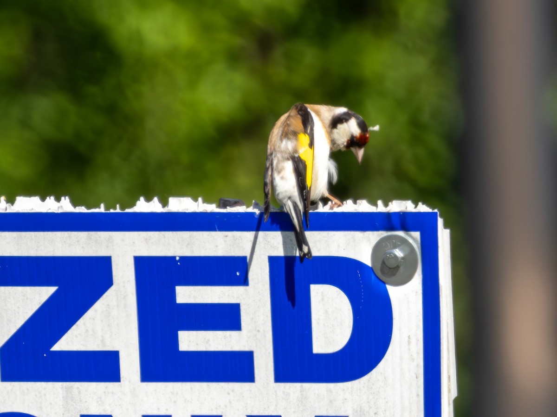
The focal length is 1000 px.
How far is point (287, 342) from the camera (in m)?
0.459
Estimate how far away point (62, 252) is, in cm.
47.6
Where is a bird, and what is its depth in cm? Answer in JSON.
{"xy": [308, 159], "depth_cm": 64.3}
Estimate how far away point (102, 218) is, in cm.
47.3
